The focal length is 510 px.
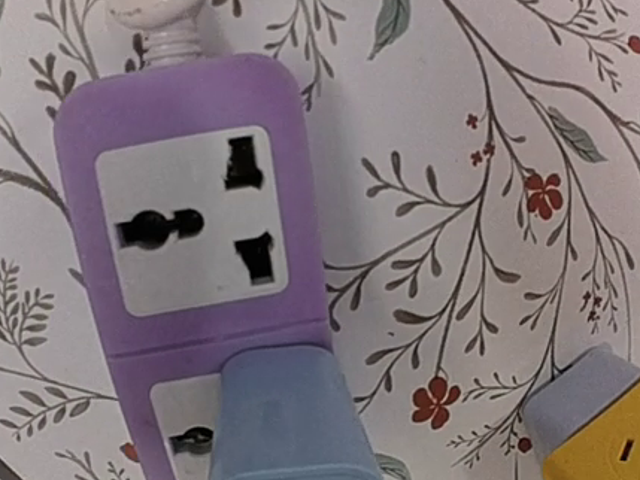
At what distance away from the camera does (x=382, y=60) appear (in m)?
0.128

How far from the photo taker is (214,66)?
0.298ft

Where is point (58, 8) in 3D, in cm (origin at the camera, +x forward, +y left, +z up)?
(10.6, 6.4, 5.9)

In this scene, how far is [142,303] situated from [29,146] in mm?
54

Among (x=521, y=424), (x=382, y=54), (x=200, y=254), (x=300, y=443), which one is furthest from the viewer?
(x=521, y=424)

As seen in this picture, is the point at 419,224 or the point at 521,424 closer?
the point at 419,224

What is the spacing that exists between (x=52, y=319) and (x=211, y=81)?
0.079m

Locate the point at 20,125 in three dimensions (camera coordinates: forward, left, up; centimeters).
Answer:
(11.1, 7.5, 3.0)

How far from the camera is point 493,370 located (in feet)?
0.514

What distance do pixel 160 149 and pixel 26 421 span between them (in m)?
0.097

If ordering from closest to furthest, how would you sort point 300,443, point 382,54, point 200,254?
point 300,443 < point 200,254 < point 382,54

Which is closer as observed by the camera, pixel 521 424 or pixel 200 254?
pixel 200 254

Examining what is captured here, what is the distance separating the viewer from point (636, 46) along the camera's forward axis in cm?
14.4

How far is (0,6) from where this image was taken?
10.2cm

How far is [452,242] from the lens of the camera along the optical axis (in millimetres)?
143

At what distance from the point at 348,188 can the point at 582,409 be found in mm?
103

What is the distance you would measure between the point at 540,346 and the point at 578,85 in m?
0.086

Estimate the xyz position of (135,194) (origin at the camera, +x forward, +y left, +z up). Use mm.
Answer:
(92, 35, 9)

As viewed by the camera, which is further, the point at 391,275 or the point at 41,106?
the point at 391,275

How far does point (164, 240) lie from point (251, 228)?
17 millimetres

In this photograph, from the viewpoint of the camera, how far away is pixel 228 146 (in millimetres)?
94

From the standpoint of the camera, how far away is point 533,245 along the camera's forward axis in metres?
0.150

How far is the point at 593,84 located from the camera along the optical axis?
0.468 feet
